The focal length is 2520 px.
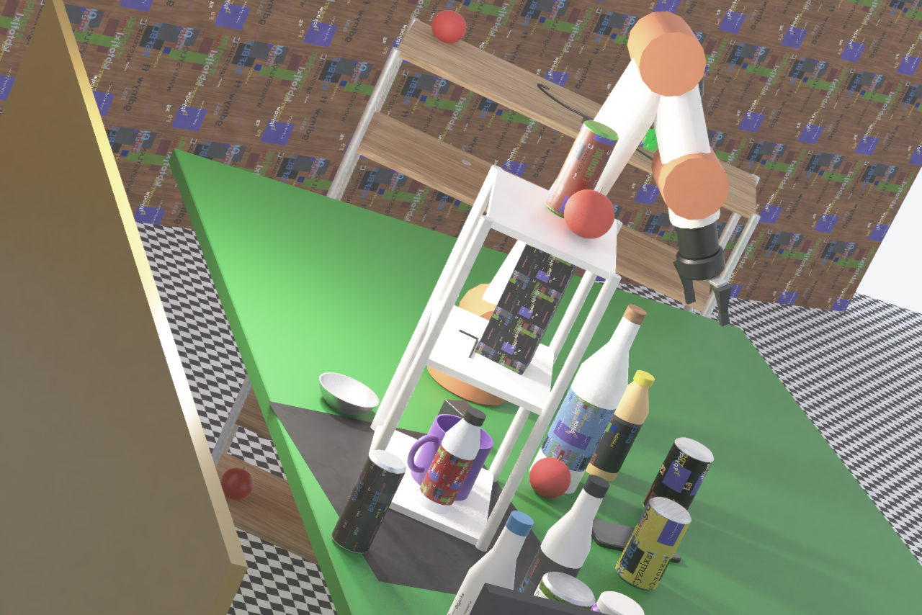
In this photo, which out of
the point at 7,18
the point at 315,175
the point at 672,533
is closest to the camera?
the point at 672,533

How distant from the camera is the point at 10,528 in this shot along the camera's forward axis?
11.610 feet

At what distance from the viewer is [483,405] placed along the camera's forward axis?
13.005 ft

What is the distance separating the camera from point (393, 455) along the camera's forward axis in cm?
329.2

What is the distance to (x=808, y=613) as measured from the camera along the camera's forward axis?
376.9cm

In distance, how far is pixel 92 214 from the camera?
3609mm

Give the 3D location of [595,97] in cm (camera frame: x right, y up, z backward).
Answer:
(39.3, 61.4, -736.4)

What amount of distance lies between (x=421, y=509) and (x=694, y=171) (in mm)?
723

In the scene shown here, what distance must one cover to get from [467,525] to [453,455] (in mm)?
109

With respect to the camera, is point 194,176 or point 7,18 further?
point 7,18

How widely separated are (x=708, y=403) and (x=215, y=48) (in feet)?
7.93

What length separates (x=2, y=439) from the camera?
12.198ft

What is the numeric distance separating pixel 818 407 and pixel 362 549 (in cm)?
447.6

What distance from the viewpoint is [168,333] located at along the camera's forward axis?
3.17 meters

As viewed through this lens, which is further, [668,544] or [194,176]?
[194,176]

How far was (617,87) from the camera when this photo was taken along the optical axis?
3.84m

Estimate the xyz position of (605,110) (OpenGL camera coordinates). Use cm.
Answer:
(22.0, 30.0, -384.3)
